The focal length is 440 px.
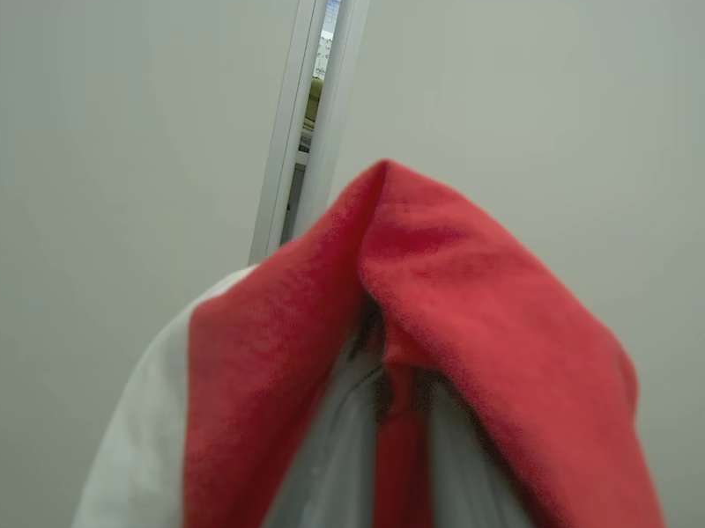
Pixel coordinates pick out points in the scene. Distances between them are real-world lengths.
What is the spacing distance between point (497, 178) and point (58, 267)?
0.55 m

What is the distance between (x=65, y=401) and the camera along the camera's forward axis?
1.717ft

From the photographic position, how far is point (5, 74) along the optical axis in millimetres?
465

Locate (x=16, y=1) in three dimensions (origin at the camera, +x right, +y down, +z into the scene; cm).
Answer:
(-33.4, -26.2, 45.7)

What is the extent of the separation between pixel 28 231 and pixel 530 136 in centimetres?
62.7

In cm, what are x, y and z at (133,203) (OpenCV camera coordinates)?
(-24.3, -6.7, 51.1)

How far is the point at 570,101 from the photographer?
1.983 ft

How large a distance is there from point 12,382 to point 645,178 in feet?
2.98

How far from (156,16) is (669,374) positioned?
955 mm

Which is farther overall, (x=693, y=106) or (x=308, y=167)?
(x=693, y=106)

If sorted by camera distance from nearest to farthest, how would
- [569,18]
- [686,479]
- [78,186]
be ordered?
[78,186] < [569,18] < [686,479]

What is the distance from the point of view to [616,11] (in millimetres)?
594

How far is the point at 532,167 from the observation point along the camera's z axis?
24.10 inches

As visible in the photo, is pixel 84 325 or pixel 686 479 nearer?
pixel 84 325

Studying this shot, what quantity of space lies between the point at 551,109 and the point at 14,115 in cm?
64.9

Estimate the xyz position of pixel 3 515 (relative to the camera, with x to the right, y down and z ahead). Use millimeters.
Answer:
(-406, 294, 524)

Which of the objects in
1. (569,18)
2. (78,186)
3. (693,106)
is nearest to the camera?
(78,186)

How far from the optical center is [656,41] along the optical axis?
61.5 centimetres

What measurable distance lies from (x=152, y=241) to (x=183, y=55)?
21.1cm

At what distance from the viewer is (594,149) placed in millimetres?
627

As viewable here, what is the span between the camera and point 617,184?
0.65m

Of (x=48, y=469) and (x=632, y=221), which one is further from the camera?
(x=632, y=221)

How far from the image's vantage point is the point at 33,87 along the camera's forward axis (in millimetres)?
473
